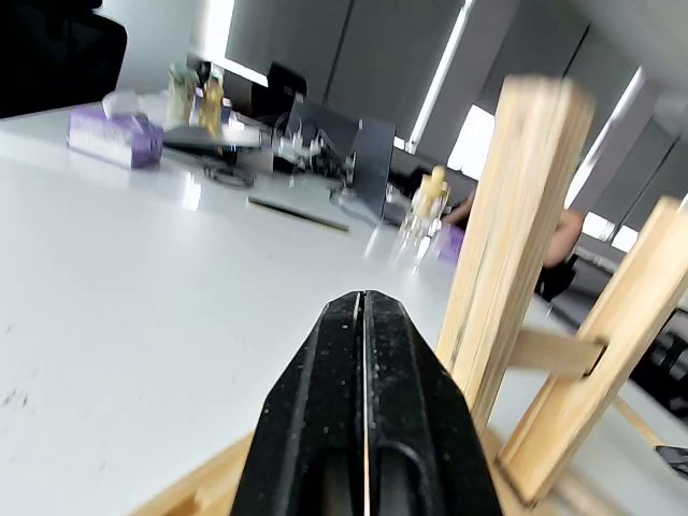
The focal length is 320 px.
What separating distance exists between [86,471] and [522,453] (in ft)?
0.90

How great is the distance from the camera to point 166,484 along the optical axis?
17.4 centimetres

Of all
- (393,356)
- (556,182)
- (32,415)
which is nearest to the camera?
(393,356)

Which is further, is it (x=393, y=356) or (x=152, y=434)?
(x=152, y=434)

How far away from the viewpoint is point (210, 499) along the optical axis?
0.16 m

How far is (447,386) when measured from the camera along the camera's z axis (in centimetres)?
6.3

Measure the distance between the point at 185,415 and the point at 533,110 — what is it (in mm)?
251

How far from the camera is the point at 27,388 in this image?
0.18 metres

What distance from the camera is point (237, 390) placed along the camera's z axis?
9.51 inches

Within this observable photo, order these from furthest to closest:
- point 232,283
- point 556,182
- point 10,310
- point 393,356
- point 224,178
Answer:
point 224,178, point 232,283, point 10,310, point 556,182, point 393,356

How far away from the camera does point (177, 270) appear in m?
0.35

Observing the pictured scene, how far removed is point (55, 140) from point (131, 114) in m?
0.12

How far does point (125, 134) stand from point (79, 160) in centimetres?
7.8

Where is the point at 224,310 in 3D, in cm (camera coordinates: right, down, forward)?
(-12.8, 3.0, 31.7)

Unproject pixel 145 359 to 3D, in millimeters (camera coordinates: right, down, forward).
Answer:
(-150, 57, 233)

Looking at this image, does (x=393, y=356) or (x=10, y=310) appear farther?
(x=10, y=310)

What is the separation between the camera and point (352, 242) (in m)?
0.67

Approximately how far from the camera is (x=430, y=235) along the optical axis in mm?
916

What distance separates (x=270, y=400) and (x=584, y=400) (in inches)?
9.48

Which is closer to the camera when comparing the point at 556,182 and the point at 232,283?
the point at 556,182

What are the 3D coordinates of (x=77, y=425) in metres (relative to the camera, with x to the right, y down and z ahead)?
(-0.153, 0.080, 0.179)

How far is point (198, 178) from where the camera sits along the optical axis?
0.65 metres

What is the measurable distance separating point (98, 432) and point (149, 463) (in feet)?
0.11
